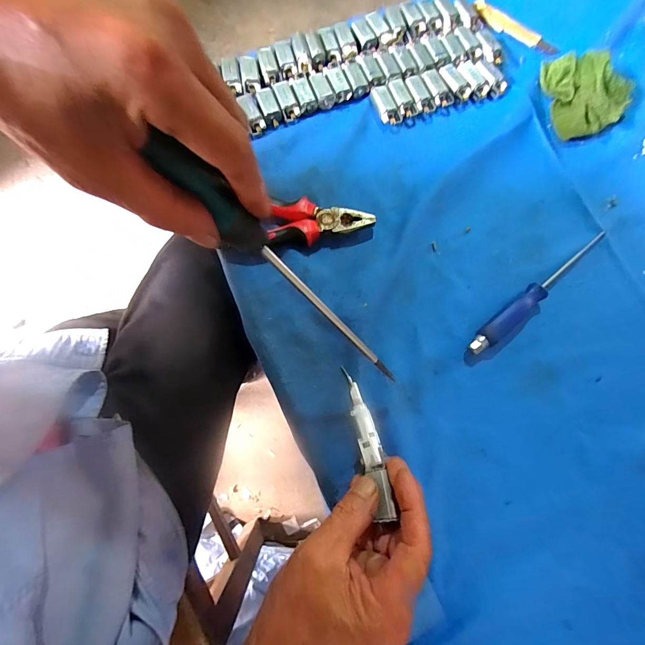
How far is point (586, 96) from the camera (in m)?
0.366
